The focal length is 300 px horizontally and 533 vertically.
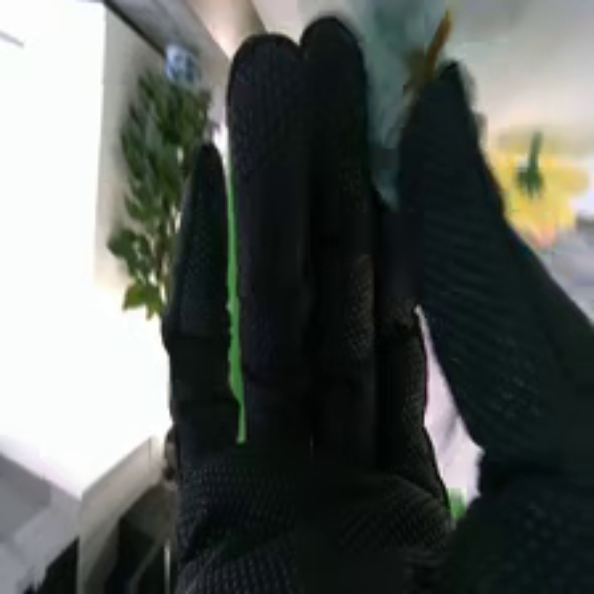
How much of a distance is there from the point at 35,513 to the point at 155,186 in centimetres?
176.7

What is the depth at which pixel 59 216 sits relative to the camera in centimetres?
193.1

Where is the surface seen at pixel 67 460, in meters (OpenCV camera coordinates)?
(-1.782, 0.712, 2.277)

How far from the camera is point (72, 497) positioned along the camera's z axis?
2272mm

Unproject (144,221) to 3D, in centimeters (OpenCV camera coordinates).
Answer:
(-113.4, -30.3, 217.7)

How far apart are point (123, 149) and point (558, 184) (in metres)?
2.36

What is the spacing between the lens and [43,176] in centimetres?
189.2

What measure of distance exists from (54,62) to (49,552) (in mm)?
1983

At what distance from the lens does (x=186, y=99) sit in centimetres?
215.8

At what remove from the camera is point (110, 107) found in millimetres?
1881

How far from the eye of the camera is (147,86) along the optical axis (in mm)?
2038

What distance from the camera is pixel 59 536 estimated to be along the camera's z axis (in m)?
2.32

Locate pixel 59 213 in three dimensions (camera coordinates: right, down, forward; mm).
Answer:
(-1559, -299, 1927)

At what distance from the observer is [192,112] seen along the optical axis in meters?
2.19

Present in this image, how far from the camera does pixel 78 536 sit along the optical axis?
2.35m

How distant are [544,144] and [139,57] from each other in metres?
2.34

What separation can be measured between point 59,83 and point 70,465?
1564 millimetres

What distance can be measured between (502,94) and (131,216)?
7.875 ft
